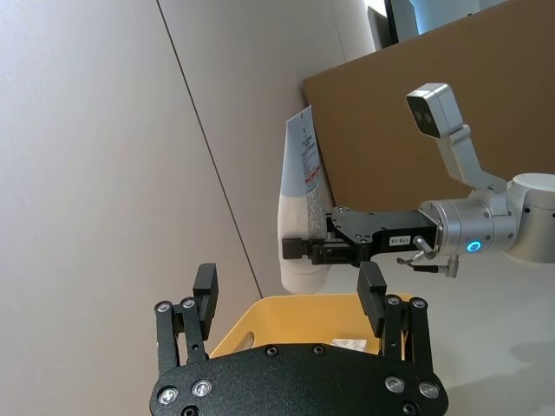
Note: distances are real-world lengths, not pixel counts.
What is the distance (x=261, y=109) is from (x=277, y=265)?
1.138 ft

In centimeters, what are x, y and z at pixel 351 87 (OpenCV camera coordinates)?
(19.7, -32.0, 89.4)

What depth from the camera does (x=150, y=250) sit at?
1.523 ft

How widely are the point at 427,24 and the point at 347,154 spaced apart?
2.94 m

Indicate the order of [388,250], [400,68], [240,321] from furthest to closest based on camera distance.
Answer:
[400,68]
[240,321]
[388,250]

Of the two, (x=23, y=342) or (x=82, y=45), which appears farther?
(x=82, y=45)

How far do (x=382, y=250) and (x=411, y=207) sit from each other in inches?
25.72

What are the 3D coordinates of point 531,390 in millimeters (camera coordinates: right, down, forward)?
(340, 242, 452)

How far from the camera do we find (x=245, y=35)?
0.75 meters

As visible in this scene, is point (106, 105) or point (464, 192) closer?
point (106, 105)

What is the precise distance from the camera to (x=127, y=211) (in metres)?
0.44

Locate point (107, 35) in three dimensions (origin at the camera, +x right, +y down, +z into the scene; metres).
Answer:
(-0.226, -0.233, 0.450)

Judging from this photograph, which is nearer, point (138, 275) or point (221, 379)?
point (221, 379)

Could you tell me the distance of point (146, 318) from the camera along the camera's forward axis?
447 mm

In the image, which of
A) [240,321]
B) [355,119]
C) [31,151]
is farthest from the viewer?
[355,119]

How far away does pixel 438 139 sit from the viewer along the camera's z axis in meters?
0.32

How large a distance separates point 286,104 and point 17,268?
0.69 m

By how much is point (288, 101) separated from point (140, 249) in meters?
0.58

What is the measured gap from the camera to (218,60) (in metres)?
0.65

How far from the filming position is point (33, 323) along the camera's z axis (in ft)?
1.10

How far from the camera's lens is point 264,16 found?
2.731ft

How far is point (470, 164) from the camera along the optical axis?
0.31m

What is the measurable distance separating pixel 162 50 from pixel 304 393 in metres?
0.55
